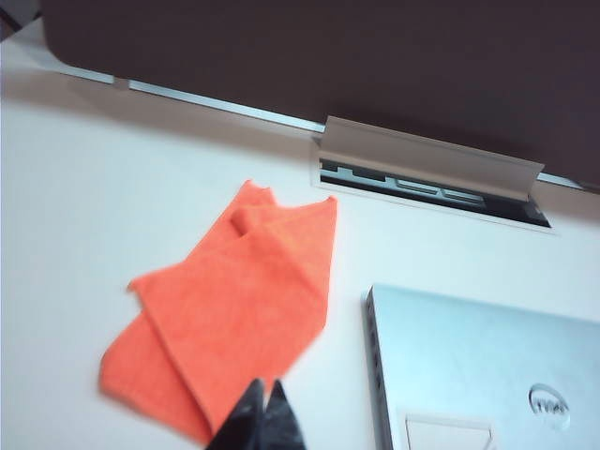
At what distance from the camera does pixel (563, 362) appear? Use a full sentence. Pixel (563, 362) lies at roughly 43.6 cm from the camera.
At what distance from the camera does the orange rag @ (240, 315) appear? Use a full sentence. The orange rag @ (240, 315) lies at roughly 39.8 cm from the camera.
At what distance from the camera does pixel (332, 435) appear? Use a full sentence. Pixel (332, 435) lies at roughly 34.4 cm from the camera.
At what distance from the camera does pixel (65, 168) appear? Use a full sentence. Pixel (65, 168) lies at roughly 49.6 cm from the camera.
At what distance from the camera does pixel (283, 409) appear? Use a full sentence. Pixel (283, 409) lies at roughly 8.5 cm from the camera.
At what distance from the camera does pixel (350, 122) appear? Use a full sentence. Pixel (350, 122) lies at roughly 64.7 cm from the camera.
